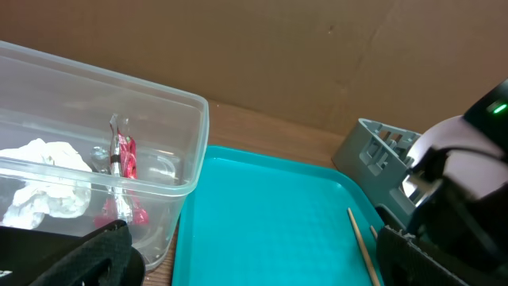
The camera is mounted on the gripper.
finger alignment to the chopstick at 367,260:
right by 0.146 meters, then down by 0.208 meters
the chopstick at 367,260 forward distance from tips along the gripper's axis:
0.159 meters
